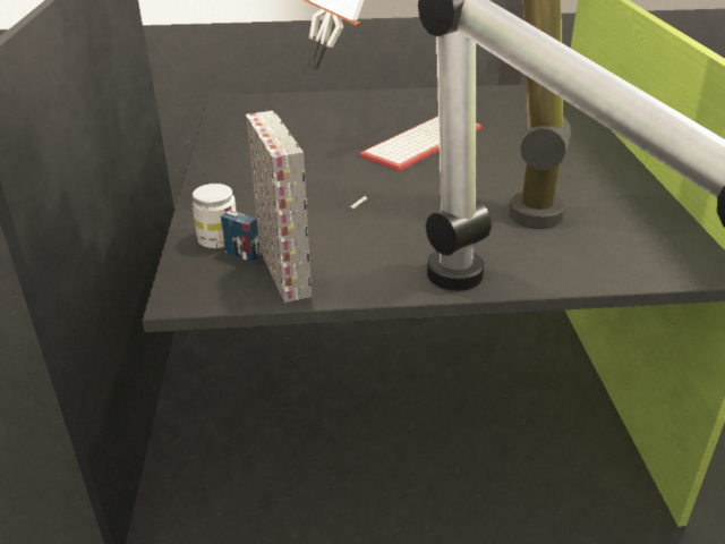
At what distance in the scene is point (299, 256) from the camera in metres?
1.293

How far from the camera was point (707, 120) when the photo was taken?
1517mm

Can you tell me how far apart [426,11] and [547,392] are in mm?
1315

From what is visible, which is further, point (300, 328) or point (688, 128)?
point (300, 328)

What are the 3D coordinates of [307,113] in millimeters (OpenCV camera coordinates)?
(-162, -465, 2128)

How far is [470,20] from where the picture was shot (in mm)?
1105

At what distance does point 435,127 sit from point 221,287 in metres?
0.880

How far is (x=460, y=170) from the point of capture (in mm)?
1258

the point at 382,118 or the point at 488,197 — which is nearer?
the point at 488,197

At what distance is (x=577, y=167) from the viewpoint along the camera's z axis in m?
1.810

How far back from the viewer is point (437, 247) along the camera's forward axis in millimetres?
1341

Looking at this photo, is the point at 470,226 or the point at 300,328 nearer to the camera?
the point at 470,226

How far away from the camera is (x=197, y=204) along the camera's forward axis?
1.447m

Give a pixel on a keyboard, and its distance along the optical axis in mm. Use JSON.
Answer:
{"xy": [407, 146], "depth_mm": 1882}

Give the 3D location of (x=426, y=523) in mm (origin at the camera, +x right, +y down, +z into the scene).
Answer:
(154, 605, 1747)

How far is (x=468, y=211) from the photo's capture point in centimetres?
129.9

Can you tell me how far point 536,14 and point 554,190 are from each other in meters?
0.375

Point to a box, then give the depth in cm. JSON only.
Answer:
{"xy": [240, 236], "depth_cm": 143.3}

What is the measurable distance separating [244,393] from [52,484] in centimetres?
55.6

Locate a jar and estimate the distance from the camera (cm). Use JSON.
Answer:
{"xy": [211, 213], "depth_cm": 144.4}
